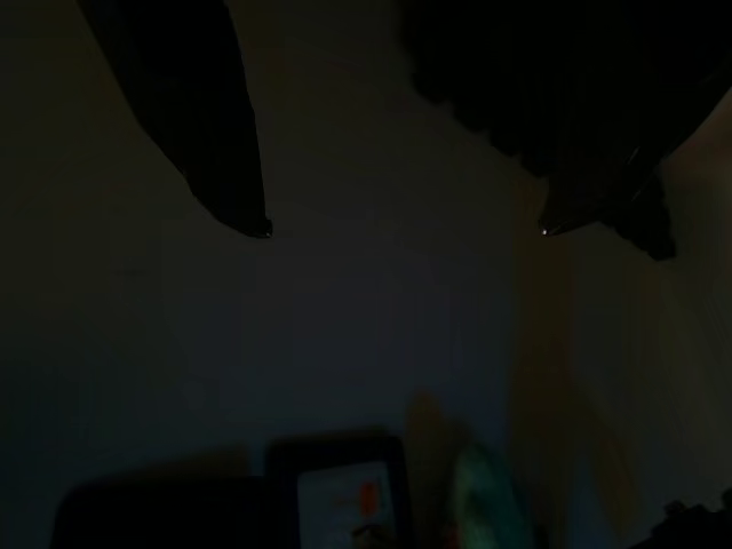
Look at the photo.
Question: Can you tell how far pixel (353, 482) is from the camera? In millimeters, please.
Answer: Roughly 234 mm

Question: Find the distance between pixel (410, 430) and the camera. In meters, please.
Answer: Roughly 0.275 m

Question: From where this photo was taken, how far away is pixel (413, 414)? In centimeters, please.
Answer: Roughly 28.0 cm

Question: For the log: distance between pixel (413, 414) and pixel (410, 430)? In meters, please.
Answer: Roughly 0.010 m

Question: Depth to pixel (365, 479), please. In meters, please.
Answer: Roughly 0.237 m

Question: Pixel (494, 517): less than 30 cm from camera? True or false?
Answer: True

